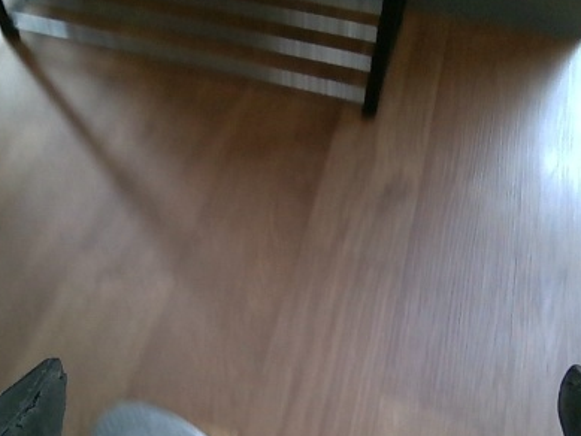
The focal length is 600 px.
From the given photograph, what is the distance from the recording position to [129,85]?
0.754 meters

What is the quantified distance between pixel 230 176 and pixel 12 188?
0.242 metres

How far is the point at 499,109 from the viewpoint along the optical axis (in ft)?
2.496

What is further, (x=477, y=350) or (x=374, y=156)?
(x=374, y=156)

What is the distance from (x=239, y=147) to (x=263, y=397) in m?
0.303

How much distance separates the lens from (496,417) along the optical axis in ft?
1.700

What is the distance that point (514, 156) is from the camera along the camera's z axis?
28.05 inches

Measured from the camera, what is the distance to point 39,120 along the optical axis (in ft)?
2.331

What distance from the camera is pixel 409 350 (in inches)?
21.78

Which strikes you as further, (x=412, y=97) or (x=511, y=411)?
(x=412, y=97)

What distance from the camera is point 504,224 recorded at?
649mm

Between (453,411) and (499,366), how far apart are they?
6.6cm

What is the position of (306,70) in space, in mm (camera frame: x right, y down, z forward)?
(21, -190, 783)

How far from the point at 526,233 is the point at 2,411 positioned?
0.636 metres

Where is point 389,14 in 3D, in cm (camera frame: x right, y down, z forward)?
(10.9, -22.7, 67.9)

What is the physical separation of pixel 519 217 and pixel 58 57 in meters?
0.604

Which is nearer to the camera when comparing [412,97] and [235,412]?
[235,412]

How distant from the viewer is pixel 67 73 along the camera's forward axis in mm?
762

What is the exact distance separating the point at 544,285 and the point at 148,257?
401mm

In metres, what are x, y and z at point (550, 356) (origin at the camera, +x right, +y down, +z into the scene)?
(0.242, 0.129, 0.558)

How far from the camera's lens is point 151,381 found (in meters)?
0.521
